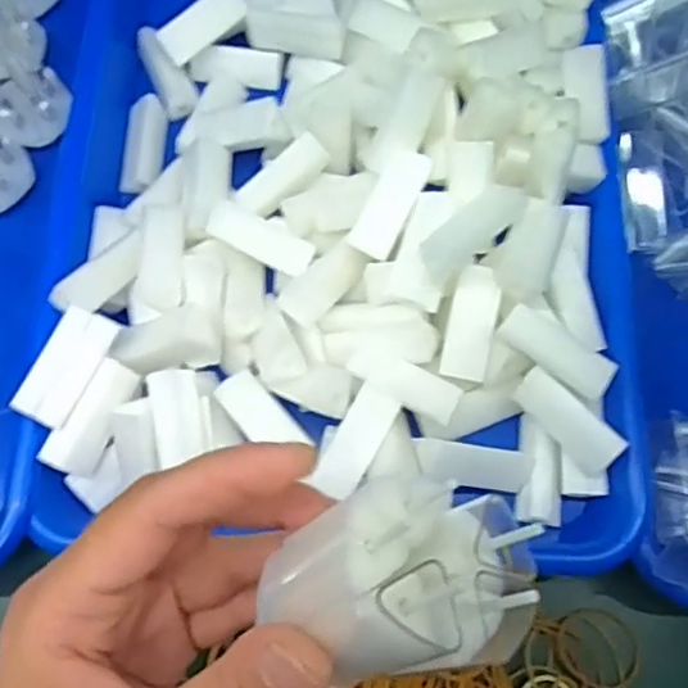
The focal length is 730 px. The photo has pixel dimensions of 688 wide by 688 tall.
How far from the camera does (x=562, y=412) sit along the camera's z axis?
0.943 feet

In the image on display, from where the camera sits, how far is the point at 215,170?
1.081 ft

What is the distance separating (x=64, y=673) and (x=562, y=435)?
0.197m

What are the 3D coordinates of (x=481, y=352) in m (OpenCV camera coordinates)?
(0.055, 0.003, 0.290)

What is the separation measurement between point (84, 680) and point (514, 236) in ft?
0.707

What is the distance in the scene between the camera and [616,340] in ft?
0.995

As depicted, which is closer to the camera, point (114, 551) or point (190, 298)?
point (114, 551)

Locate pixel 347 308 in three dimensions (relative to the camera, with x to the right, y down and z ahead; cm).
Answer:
(0.1, -1.5, 31.0)

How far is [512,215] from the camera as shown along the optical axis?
0.976 ft

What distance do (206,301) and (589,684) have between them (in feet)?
0.709

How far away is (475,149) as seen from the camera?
0.297 metres

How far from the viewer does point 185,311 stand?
296 millimetres

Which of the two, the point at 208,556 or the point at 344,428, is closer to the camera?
the point at 208,556

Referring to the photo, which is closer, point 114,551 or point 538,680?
point 114,551

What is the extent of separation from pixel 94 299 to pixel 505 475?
184 mm

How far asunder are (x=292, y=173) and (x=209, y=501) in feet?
0.615

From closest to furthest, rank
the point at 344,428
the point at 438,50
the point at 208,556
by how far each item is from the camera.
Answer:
1. the point at 208,556
2. the point at 344,428
3. the point at 438,50

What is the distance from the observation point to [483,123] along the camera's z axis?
0.973 feet

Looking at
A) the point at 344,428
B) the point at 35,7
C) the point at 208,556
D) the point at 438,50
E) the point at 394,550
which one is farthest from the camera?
the point at 35,7

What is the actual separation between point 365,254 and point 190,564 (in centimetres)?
14.5

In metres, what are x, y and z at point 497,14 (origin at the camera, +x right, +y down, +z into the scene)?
(0.072, -0.154, 0.342)

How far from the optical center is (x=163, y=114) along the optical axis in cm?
35.8

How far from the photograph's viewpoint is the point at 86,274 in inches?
11.66
